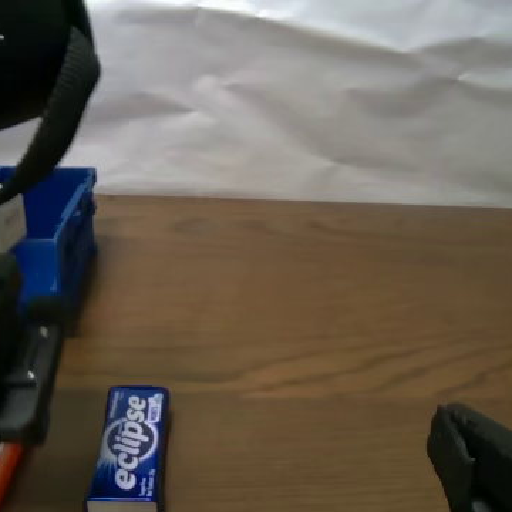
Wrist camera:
(1) Fingertips: closer than 7.3 centimeters to the blue pack? Answer yes or no.
Solution: No.
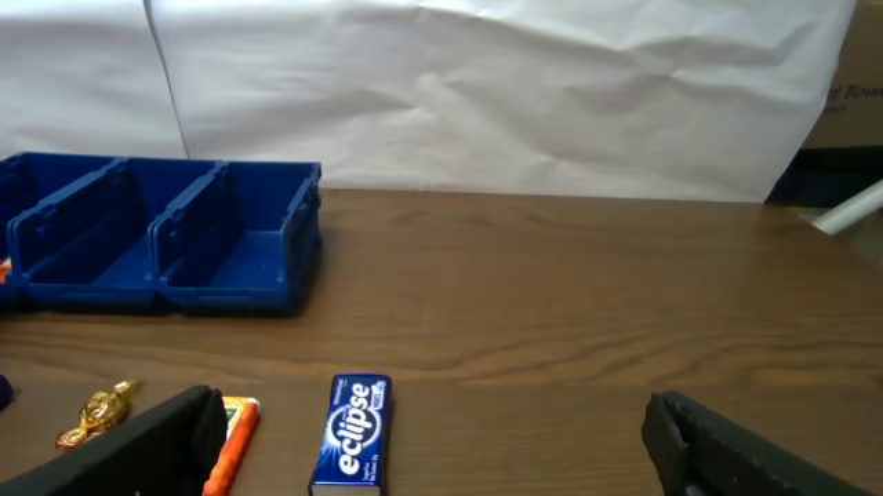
(2) Fingertips: closer than 50 centimeters to the gold candy? Answer yes or no.
Solution: Yes.
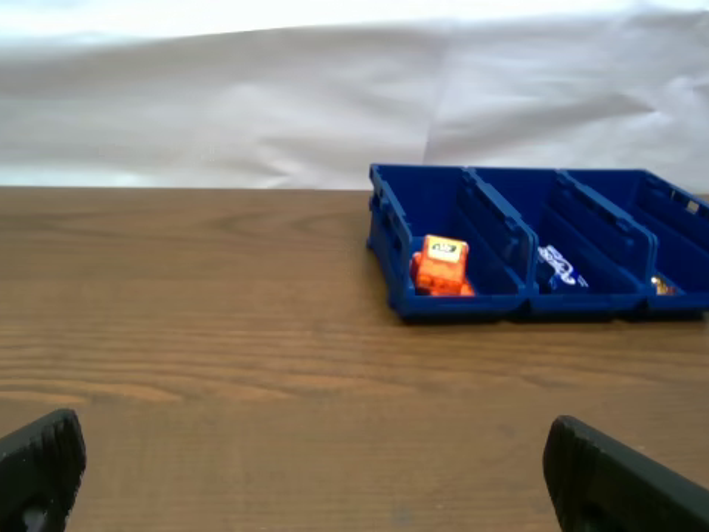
(3) Fingertips: closer than 20 centimeters to the blue wrapper? Answer yes or no.
Solution: No.
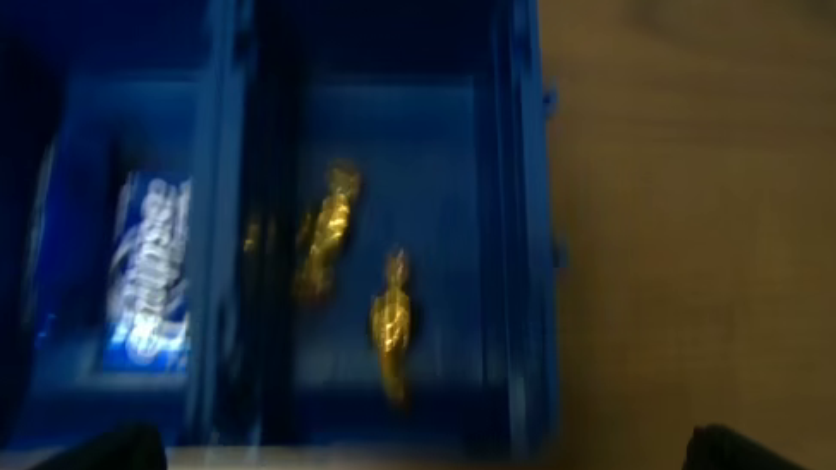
(4) Fingertips: closer than 7.8 centimeters to the gold foil-wrapped candy at x=332, y=228? Answer yes or no.
Solution: No.
